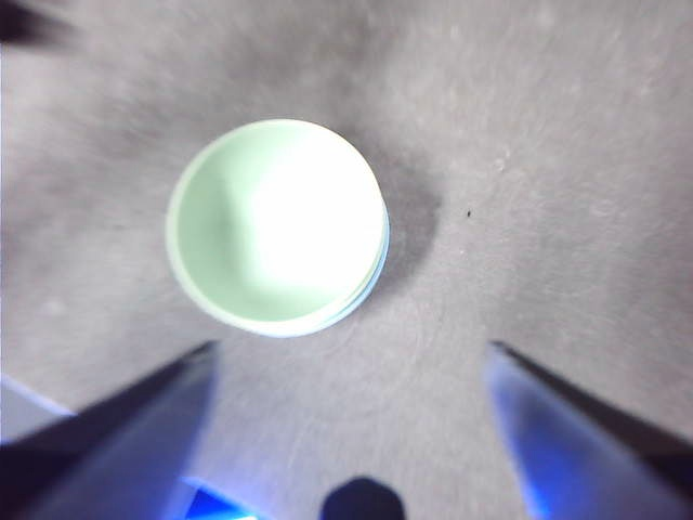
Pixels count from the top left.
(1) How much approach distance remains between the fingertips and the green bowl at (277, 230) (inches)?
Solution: 9.7
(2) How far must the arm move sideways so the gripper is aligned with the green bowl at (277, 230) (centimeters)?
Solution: left 6.0
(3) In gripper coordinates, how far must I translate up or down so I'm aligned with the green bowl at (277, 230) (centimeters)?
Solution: down 4.5
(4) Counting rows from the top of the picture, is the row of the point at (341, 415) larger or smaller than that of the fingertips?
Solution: larger
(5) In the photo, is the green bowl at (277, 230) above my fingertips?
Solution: yes
